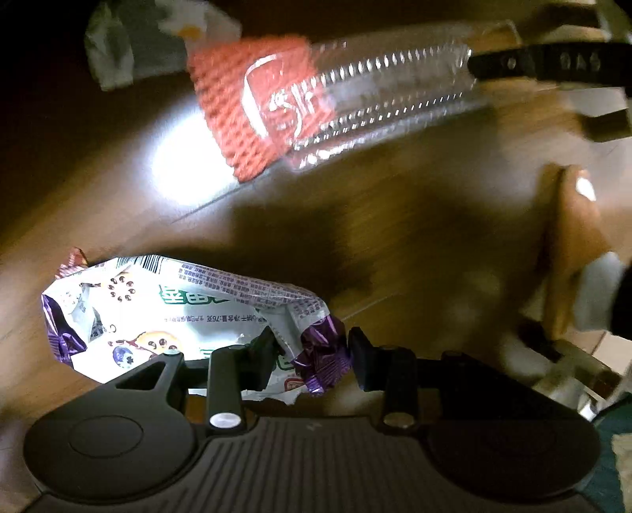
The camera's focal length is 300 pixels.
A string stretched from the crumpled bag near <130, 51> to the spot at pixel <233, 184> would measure 0.126 m.
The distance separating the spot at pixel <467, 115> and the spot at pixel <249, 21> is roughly 0.205 m.
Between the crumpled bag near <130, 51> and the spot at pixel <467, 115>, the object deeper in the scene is the spot at pixel <467, 115>.
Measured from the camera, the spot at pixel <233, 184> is 0.191 m away.
